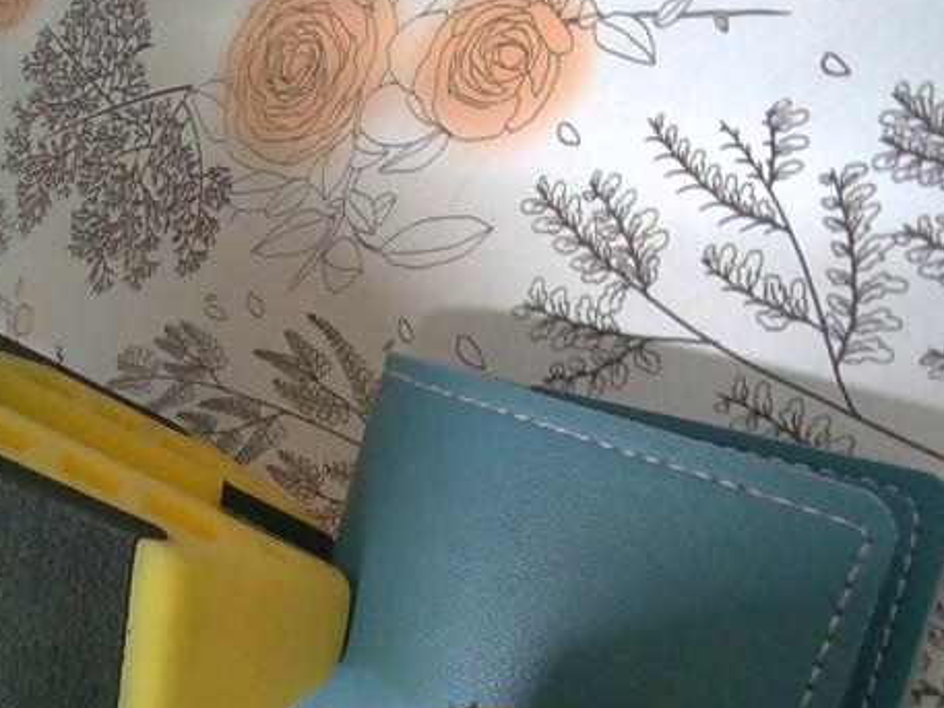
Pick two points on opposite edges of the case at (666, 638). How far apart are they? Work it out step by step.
Real size ~ 7.4 cm
Edges: (345, 568), (902, 691)
Size in the image = sqrt((902 - 345)**2 + (691 - 568)**2) = 570 px
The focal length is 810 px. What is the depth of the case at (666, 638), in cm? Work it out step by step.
Depth = focal length * real size / size in the image = 810 * 7.4 / 570 = 10.5 cm
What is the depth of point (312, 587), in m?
0.108
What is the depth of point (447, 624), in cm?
10.8
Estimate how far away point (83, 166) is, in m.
0.181
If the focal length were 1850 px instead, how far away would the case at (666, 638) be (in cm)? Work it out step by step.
Depth = focal length * real size / size in the image = 1850 * 7.4 / 570 = 24.0 cm
